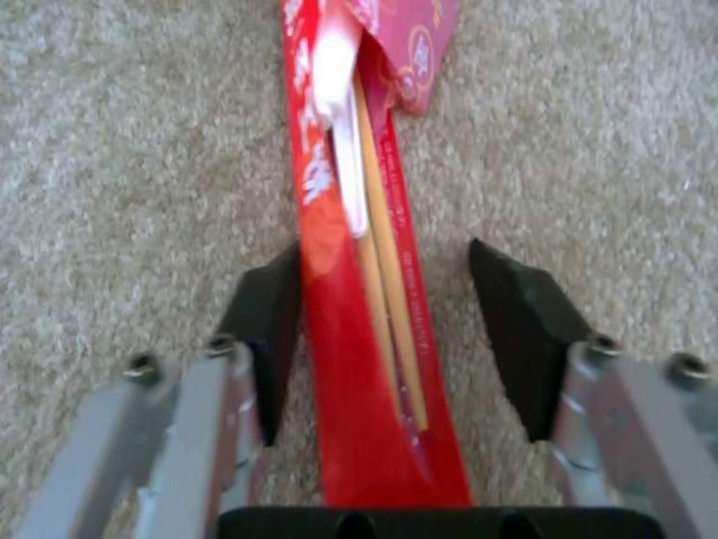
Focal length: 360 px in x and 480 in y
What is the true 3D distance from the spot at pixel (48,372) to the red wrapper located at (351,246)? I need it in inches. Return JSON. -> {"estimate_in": 4.3}
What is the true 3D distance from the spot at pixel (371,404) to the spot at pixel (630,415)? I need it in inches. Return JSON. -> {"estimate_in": 2.4}
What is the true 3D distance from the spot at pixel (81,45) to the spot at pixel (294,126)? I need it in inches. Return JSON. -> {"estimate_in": 4.2}
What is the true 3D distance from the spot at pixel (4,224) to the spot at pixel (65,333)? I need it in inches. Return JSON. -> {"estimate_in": 1.6}
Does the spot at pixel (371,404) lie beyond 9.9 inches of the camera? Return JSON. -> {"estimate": false}
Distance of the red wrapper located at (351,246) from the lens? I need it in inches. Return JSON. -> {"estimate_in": 4.5}
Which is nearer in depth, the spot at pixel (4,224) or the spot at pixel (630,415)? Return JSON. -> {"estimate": "spot at pixel (630,415)"}
